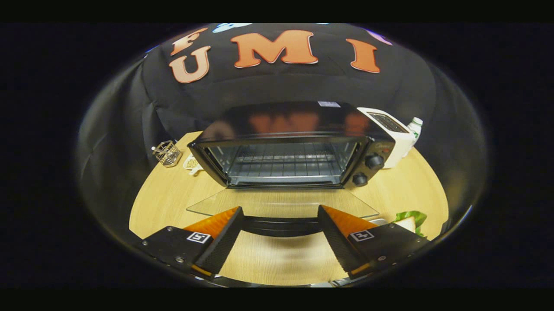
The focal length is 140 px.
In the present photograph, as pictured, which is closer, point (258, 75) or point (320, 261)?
point (320, 261)

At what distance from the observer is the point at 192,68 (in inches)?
19.11

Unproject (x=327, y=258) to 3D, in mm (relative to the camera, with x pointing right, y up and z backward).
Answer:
(101, -239, -222)

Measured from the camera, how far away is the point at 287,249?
0.247 meters

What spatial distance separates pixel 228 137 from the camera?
215 millimetres

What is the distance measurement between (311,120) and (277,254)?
319mm

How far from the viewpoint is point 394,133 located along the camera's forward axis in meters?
0.262

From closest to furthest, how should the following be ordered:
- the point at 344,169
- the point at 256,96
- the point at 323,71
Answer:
the point at 344,169 → the point at 323,71 → the point at 256,96

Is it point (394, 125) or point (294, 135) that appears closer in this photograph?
point (294, 135)

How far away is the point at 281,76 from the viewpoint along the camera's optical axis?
1.777 ft

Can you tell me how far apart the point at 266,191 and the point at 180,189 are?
0.302 metres

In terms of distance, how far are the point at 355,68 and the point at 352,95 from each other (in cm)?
16.5

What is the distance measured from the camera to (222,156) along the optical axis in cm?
28.6

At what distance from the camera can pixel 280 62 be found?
0.487 meters

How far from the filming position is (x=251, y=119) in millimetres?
265

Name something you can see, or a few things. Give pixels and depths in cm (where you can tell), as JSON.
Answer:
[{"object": "wooden table", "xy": [173, 203], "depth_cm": 34.0}, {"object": "food", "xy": [411, 219]}, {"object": "black toaster oven", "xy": [294, 125], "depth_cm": 22.6}, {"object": "small wire holder", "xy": [166, 153]}, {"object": "bottle", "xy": [416, 127]}, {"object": "wire rack", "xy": [281, 164]}]

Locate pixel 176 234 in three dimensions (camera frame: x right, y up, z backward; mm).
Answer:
(-76, -61, -68)

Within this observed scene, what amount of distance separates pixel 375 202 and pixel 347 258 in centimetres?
31.5
